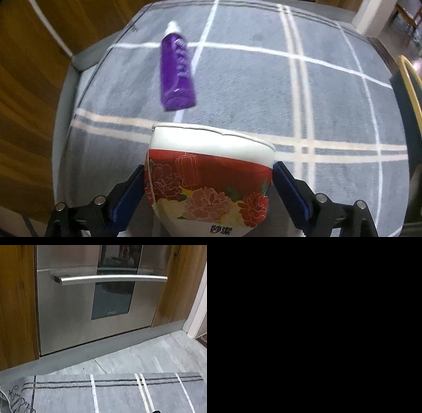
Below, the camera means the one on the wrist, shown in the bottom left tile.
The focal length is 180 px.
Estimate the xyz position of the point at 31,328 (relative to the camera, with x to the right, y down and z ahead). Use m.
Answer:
(-0.221, -0.007, 0.531)

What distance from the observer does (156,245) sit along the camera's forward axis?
25.67 inches

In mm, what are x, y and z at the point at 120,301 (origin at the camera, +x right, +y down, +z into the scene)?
(67, -109, 704)

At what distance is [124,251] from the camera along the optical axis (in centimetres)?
58.5

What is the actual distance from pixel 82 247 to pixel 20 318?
0.277 metres

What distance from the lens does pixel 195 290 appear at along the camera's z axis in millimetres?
1048

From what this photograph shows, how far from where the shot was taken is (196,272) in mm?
946

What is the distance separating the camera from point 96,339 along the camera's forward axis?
758 mm

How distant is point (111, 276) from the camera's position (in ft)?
1.858

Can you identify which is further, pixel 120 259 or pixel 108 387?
pixel 120 259

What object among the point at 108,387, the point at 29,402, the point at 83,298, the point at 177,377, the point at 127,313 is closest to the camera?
the point at 29,402

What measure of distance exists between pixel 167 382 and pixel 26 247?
1.641 feet

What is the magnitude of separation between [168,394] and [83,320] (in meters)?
0.383

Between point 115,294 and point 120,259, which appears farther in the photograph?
point 115,294

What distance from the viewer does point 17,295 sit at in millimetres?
447

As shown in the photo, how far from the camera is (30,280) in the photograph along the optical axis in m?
0.450

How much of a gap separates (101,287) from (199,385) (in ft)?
1.440

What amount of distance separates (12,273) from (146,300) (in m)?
0.570

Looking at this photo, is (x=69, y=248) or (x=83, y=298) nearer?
(x=69, y=248)

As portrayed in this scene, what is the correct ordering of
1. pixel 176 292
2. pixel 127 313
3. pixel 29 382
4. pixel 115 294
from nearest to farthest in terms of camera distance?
pixel 29 382, pixel 115 294, pixel 127 313, pixel 176 292

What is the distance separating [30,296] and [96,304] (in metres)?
0.244

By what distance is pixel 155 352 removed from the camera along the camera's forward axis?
936mm

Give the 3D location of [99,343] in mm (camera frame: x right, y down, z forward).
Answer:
(-16, 64, 779)
